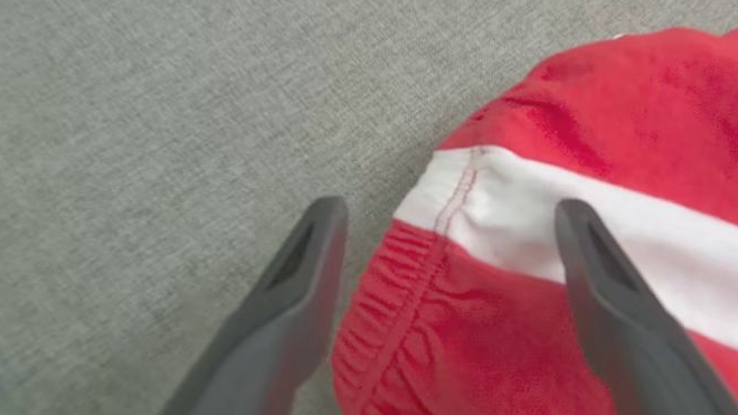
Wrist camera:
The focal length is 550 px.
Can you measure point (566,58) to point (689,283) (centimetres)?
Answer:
Somewhere around 5.6 centimetres.
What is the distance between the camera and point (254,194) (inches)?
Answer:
About 5.8 inches from the camera.
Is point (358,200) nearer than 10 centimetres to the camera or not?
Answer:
no
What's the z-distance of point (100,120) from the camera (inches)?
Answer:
It's roughly 5.8 inches from the lens.
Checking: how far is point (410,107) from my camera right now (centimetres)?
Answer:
It's 15.9 centimetres away.
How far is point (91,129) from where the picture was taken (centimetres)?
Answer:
Approximately 14.6 centimetres.
